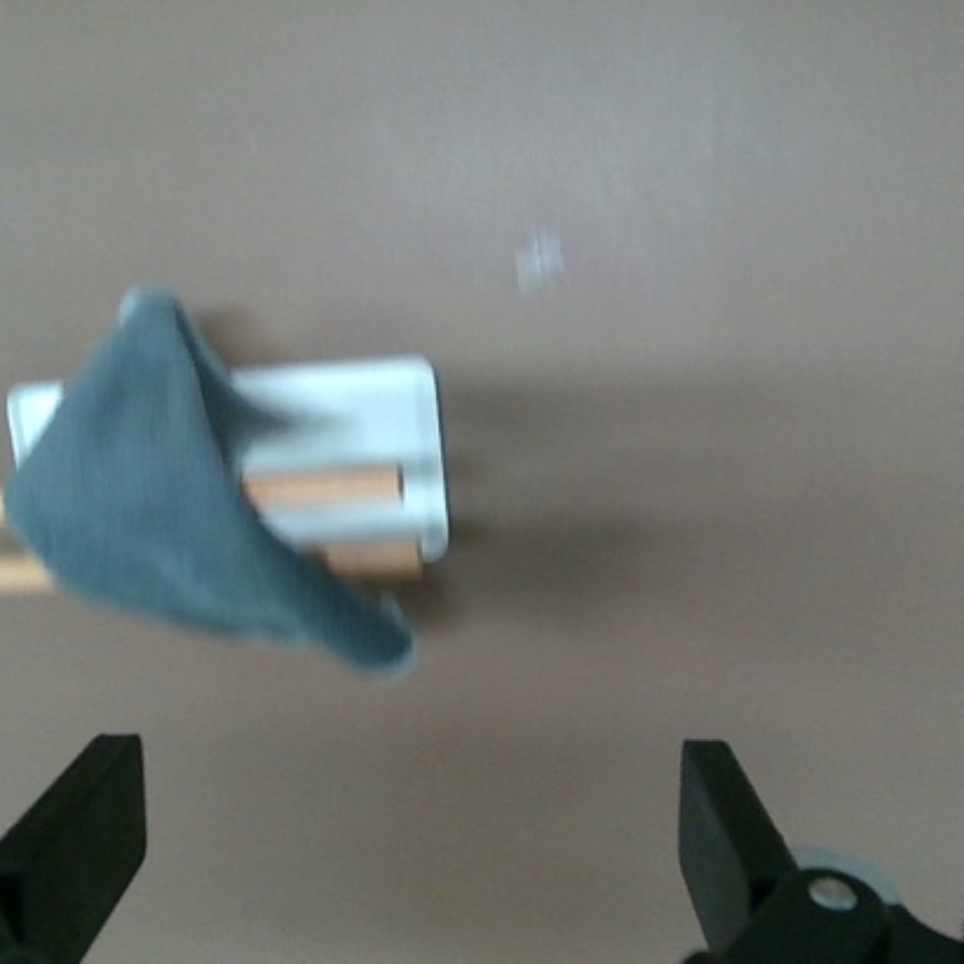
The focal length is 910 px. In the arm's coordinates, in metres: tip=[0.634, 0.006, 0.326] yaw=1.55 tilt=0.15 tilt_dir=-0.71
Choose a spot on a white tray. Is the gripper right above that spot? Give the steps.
White tray: pixel (360, 413)
Spot straight below the gripper: (512, 402)
Gap right in the image: about -0.083 m
Gap up in the image: about -0.005 m
Image right, in the arm's axes = (cos(yaw), sin(yaw)) = (cos(1.55), sin(1.55)) = (0.021, 1.000)
Image up, in the arm's axes = (-sin(yaw), cos(yaw)) = (-1.000, 0.021)
Move = gap right * image right + gap up * image up = -0.083 * (0.021, 1.000) + (-0.005) * (-1.000, 0.021) = (0.003, -0.083) m
Goal = tip + move = (0.634, 0.006) + (0.003, -0.083) = (0.637, -0.077) m
Length of the move = sqrt(0.003^2 + (-0.083)^2) = 0.083 m
Lined up (within 0.02 m)? 0.083 >= 0.02, so no
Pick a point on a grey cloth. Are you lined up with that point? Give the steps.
Grey cloth: pixel (125, 496)
Spot straight below the gripper: (512, 402)
Gap right in the image: about -0.150 m
Gap up in the image: about -0.011 m
Image right, in the arm's axes = (cos(yaw), sin(yaw)) = (cos(1.55), sin(1.55)) = (0.021, 1.000)
Image up, in the arm's axes = (-sin(yaw), cos(yaw)) = (-1.000, 0.021)
Move = gap right * image right + gap up * image up = -0.150 * (0.021, 1.000) + (-0.011) * (-1.000, 0.021) = (0.008, -0.150) m
Goal = tip + move = (0.634, 0.006) + (0.008, -0.150) = (0.642, -0.144) m
Length of the move = sqrt(0.008^2 + (-0.150)^2) = 0.150 m
Lined up (within 0.02 m)? 0.150 >= 0.02, so no
